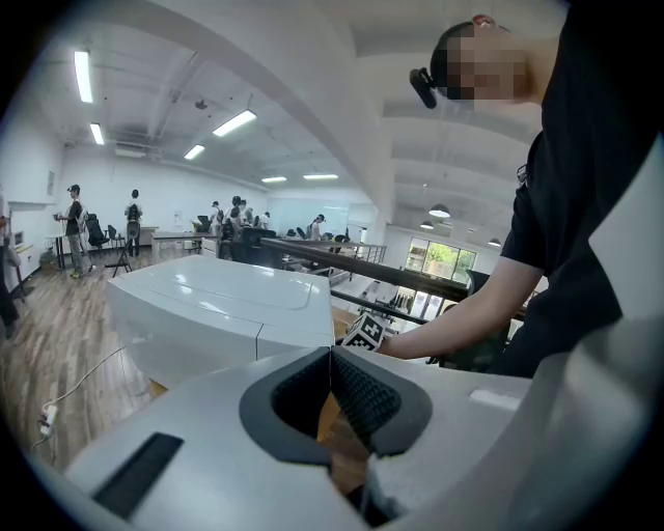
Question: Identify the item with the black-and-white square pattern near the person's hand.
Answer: It is a block-like object printed with black-and-white fiducial-style markers.

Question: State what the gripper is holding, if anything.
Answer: Nothing clearly visible

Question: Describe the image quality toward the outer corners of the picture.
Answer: Dark, with fisheye distortion

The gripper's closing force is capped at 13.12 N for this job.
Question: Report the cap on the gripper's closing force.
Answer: 13.12 N

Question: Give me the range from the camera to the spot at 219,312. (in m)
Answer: 0.19 meters

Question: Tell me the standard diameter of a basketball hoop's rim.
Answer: A standard basketball rim is 18 inches, or about 46 cm, in diameter.

